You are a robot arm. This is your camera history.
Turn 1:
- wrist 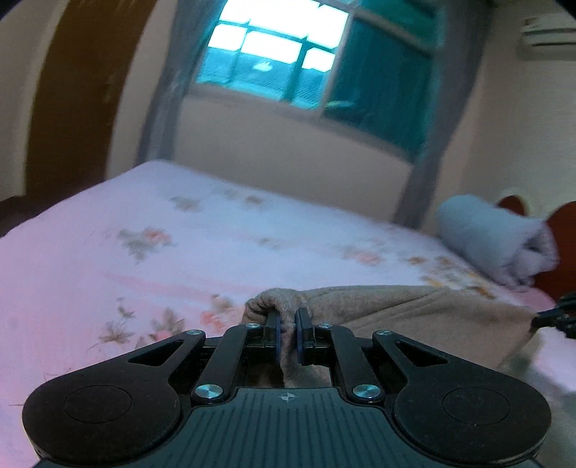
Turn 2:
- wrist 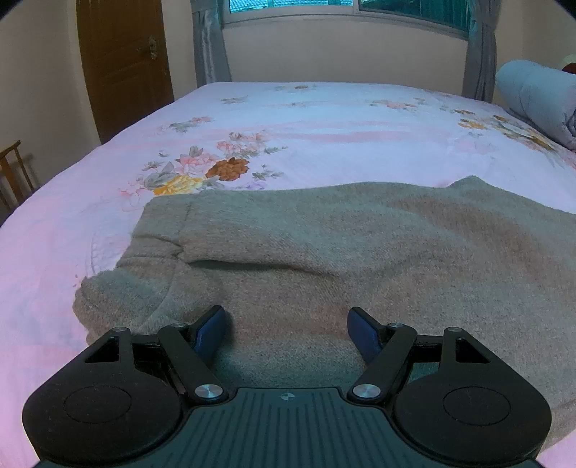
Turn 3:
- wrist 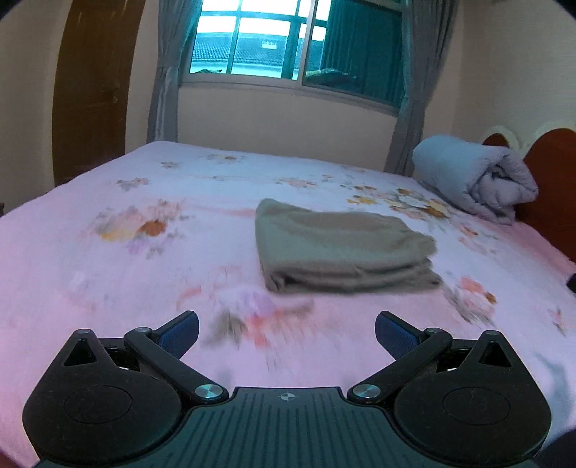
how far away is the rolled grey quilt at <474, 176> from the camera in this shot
843 mm

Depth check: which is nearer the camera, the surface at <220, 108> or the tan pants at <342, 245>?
the tan pants at <342, 245>

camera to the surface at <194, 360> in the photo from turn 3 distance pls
222 mm

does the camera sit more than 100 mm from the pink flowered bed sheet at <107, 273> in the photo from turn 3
yes

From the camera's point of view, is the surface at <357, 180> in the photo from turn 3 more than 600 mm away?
yes

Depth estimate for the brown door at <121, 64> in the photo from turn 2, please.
1275 mm

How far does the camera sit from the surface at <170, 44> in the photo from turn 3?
1179 mm

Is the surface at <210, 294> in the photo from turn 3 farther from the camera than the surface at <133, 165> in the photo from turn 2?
no

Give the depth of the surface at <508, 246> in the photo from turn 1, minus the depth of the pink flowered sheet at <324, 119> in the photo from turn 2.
315 mm

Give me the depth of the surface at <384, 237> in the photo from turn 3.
445 mm

